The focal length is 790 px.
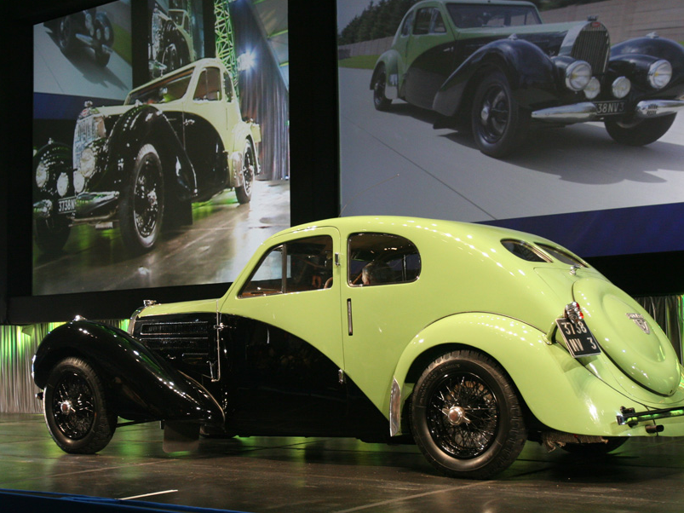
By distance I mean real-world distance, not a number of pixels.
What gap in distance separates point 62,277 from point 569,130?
7.30m

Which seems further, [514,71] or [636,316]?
[514,71]

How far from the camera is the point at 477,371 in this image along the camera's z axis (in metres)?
4.04

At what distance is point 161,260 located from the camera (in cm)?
1007

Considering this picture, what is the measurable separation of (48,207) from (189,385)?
715 cm

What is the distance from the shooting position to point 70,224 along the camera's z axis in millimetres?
11159

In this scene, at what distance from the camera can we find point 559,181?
7.15m

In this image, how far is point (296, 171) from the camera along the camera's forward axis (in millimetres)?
8717

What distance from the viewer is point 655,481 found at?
13.1 ft

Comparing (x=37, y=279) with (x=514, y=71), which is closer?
(x=514, y=71)

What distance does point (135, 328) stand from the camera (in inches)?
235

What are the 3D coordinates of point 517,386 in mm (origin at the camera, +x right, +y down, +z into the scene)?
(876, 649, 3914)

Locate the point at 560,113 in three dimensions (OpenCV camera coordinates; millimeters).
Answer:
(2023, -1318, 7256)

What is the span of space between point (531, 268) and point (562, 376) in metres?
0.67

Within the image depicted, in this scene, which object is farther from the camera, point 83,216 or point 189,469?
point 83,216

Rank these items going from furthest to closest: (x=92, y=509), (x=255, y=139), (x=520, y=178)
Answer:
(x=255, y=139), (x=520, y=178), (x=92, y=509)

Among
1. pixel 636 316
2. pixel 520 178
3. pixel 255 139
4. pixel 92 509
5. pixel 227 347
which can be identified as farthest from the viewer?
pixel 255 139

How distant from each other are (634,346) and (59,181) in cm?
924

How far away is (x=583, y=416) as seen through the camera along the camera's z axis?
374 cm

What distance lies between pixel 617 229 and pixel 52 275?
7.88 m

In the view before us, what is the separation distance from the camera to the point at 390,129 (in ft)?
27.2

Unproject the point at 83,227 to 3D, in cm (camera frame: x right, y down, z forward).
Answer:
(-354, -39, 1096)

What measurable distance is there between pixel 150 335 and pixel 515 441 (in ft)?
9.71
